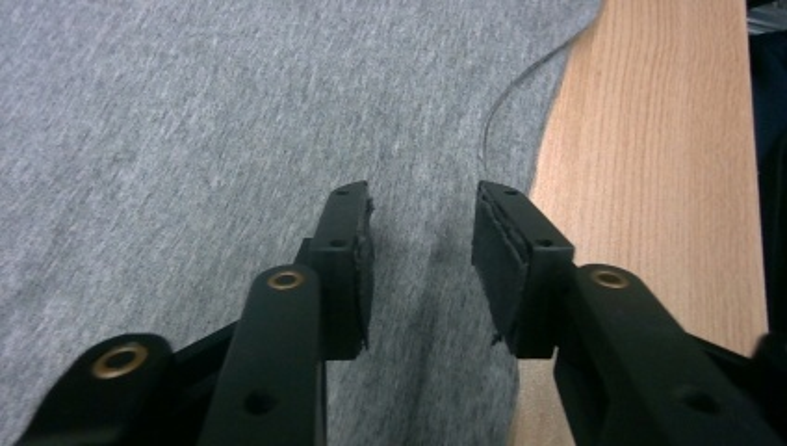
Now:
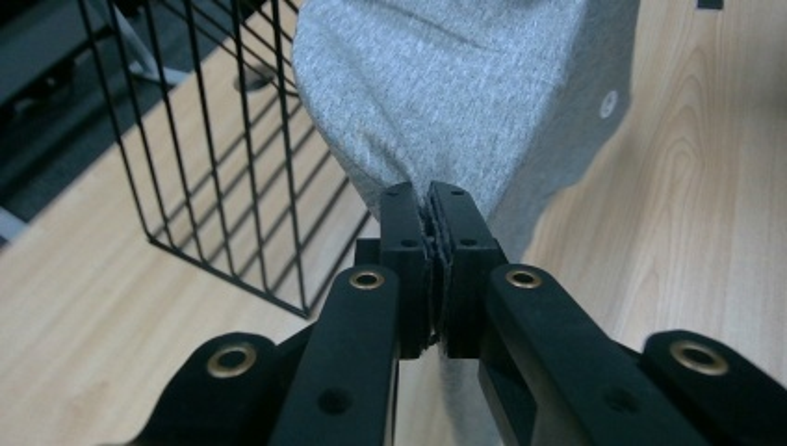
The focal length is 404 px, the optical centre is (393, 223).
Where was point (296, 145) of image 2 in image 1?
out of view
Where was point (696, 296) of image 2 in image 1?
[472, 54]
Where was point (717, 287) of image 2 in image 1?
[504, 38]
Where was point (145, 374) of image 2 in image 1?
out of view
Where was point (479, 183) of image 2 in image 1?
moved
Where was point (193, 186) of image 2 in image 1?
out of view
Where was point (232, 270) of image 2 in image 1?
out of view
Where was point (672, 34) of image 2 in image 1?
out of view
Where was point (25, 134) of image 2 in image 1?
out of view
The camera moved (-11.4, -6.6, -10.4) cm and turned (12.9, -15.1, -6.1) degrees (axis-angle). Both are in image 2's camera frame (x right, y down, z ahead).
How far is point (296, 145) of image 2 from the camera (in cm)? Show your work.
Same point in image 1: out of view, so can't triangulate
Depth by eye ~ 36.4 cm
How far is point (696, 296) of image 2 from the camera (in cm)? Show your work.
Same point in image 1: (472, 54)
Lens distortion: small
Without the rotation = (472, 54) rotated by (-12.9, 15.1, 6.1) degrees = (596, 158)
Shift in y = 158 - 296 = -138 px
Pixels from centre = 158 - 223 = -65 px
Depth = (focal length * move down - pixels from centre * move ahead) / shift = (404 * (-6.6) - (-65) * (-10.4)) / (-138) = (-2666.4 - 676) / (-138) = -3342.4 / (-138) = 24.2 cm
